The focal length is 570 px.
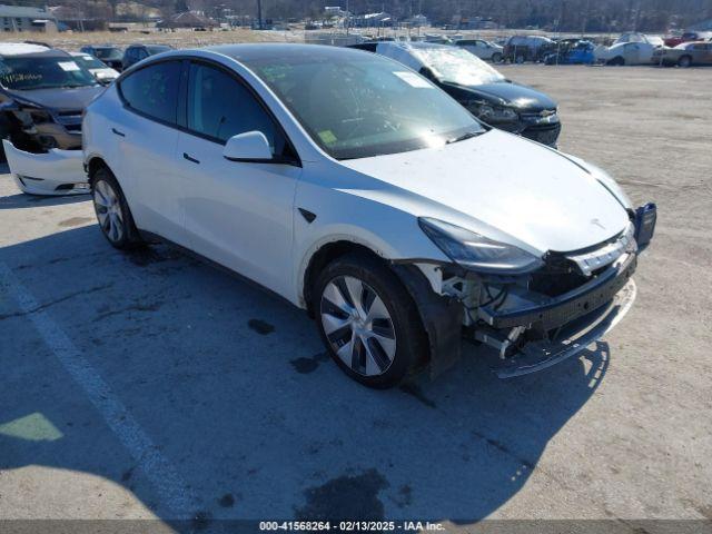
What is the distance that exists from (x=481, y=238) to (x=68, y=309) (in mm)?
3122

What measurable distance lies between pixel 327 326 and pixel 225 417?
758mm

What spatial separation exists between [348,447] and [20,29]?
296ft

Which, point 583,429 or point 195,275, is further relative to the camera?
point 195,275

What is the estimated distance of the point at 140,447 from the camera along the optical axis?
282cm

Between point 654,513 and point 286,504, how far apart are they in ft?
5.13

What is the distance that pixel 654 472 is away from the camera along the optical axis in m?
2.63

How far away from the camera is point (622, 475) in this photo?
2615mm

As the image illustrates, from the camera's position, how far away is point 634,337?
3730 mm

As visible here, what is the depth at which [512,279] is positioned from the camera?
8.46 feet

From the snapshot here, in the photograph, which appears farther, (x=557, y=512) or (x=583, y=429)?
(x=583, y=429)

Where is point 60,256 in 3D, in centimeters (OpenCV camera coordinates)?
(-268, -10, 519)

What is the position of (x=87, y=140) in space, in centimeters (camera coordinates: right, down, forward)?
(-245, -115, 520)

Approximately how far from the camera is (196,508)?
246 centimetres

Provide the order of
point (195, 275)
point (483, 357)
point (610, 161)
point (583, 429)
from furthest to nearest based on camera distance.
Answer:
1. point (610, 161)
2. point (195, 275)
3. point (483, 357)
4. point (583, 429)

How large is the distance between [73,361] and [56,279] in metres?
1.44

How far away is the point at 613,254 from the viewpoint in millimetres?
2973

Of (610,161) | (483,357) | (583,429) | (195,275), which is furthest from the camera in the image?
(610,161)

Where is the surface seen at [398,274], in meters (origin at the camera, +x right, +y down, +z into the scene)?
(0.21, 0.04, 2.84)

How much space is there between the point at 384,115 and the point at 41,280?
3125 millimetres

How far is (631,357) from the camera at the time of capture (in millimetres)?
3508

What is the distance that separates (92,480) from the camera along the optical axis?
8.62 ft

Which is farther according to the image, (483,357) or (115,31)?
(115,31)
